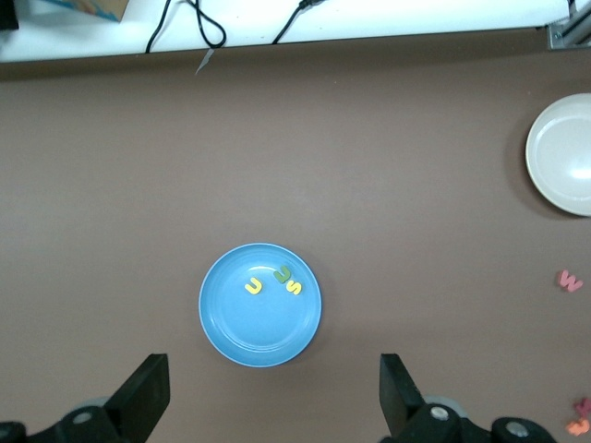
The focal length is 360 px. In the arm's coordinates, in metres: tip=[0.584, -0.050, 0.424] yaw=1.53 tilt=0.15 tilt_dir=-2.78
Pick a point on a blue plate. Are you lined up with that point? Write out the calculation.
Blue plate: pixel (259, 297)
Where the gripper would land: (307, 275)
Offset right in the image ≈ -0.081 m
Offset up in the image ≈ -0.035 m
Image right, in the arm's axes = (cos(yaw), sin(yaw)) = (cos(1.53), sin(1.53)) = (0.041, 0.999)
Image up, in the arm's axes = (-sin(yaw), cos(yaw)) = (-0.999, 0.041)
Move = offset right × image right + offset up × image up = -0.081 × (0.041, 0.999) + (-0.035) × (-0.999, 0.041) = (0.032, -0.082) m
Goal = tip + move = (0.584, -0.050) + (0.032, -0.082) = (0.616, -0.132) m
Distance to move = √(0.032² + (-0.082)²) = 0.088 m
Lined up (within 0.02 m)? 0.088 ≥ 0.02, so no
